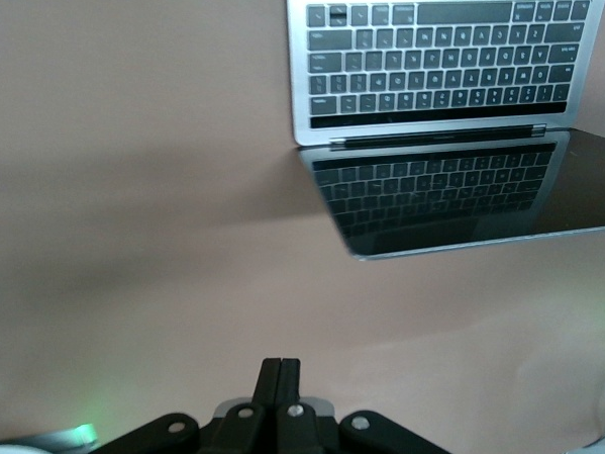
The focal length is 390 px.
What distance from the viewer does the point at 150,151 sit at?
36.7cm

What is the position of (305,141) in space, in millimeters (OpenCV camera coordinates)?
(3, -83, 382)

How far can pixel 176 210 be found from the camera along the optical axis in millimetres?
394

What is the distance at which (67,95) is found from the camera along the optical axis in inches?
13.27

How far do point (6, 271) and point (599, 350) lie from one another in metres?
0.790

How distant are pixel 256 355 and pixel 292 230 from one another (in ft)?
0.569

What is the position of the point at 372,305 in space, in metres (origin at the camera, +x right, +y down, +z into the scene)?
(0.086, 0.097, 0.482)

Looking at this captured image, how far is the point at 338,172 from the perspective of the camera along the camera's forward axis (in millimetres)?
322

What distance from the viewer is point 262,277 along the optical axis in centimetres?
44.0

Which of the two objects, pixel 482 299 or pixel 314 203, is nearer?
pixel 314 203

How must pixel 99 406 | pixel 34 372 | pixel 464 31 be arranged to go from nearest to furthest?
pixel 464 31 → pixel 34 372 → pixel 99 406

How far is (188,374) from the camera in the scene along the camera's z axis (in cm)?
47.8

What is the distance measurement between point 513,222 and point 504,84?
223 millimetres

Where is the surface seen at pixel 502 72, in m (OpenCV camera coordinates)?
(0.198, -0.153, 0.385)

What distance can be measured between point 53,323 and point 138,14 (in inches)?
12.77

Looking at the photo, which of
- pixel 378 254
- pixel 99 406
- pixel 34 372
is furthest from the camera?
pixel 99 406

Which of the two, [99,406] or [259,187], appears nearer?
[259,187]

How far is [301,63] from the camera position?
353 mm

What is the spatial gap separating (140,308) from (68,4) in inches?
11.49

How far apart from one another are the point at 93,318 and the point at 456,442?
1.883 feet

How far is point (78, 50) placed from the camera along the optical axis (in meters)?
0.325

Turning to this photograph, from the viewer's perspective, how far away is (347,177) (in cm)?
31.2

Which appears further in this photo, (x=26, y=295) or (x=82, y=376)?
(x=82, y=376)
